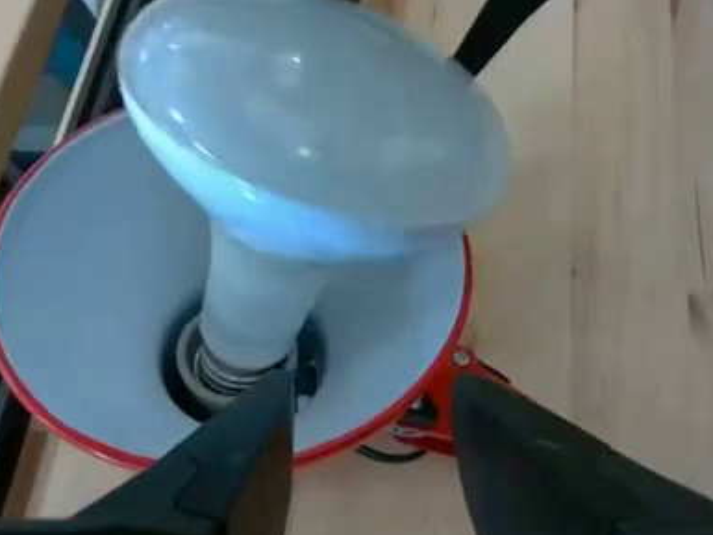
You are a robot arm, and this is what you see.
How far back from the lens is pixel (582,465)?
7cm.
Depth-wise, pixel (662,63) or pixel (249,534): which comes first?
Pixel (249,534).
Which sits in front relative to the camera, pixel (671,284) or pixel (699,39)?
Pixel (671,284).
